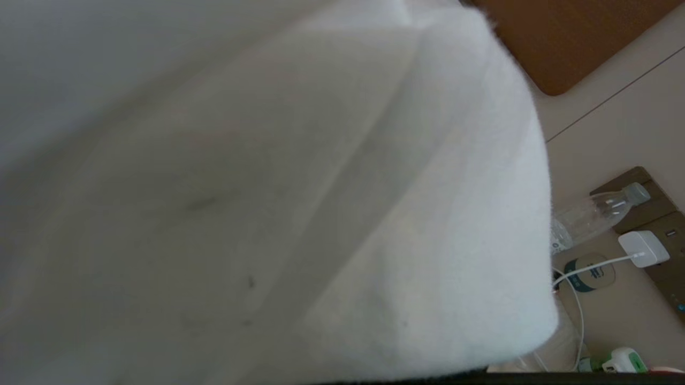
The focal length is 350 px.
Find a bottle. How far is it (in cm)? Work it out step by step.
Location: (584, 220)
Endpoints: (589, 197), (603, 231)
Apparent size = √((603 - 589)² + (231 - 197)²) = 37 px
Real size ≈ 7.4 cm
Distance from the camera = focal length · real size / apparent size = 350 · 7.4 / 37 = 70.0 cm
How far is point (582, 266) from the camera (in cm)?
78.4
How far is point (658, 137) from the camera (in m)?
0.645
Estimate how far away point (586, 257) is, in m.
0.775
